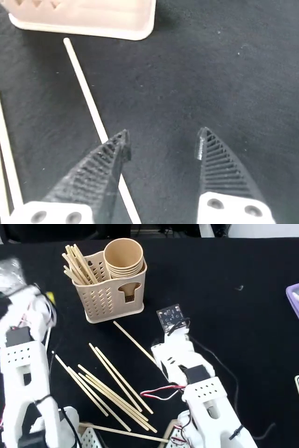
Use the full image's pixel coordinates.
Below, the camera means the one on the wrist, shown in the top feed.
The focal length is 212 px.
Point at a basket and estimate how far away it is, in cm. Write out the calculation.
Location: (93, 23)
Edge pixels: (10, 20), (154, 20)
Apparent size = 154 - 10 = 144 px
Real size: about 14.4 cm
Depth = focal length * real size / apparent size = 212 * 14.4 / 144 = 21.2 cm
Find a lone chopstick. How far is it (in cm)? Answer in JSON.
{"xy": [84, 88], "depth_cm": 19.7}
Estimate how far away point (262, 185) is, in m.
0.18
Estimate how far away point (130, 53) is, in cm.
20.8
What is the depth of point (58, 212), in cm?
7.3
